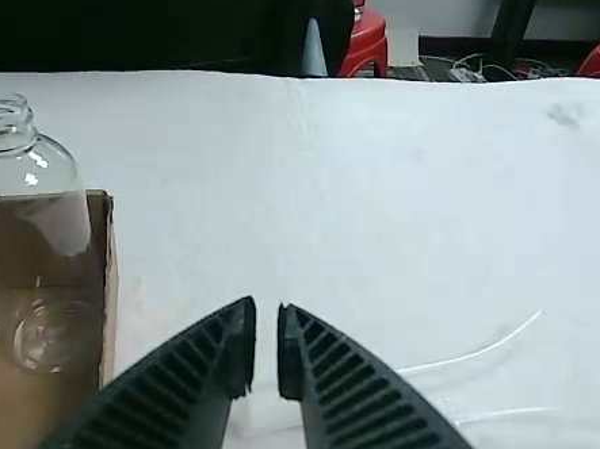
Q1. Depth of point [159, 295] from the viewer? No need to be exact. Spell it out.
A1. twenty-nine centimetres

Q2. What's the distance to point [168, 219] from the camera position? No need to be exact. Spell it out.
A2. thirty-three centimetres

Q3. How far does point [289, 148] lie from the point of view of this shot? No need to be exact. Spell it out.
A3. forty centimetres

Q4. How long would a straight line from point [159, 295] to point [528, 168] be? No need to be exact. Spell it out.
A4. twenty-five centimetres

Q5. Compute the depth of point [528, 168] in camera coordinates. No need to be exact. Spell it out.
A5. forty centimetres

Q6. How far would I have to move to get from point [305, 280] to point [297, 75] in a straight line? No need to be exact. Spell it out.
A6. forty-three centimetres

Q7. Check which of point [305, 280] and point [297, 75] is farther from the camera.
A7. point [297, 75]

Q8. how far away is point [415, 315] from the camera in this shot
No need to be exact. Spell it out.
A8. twenty-nine centimetres

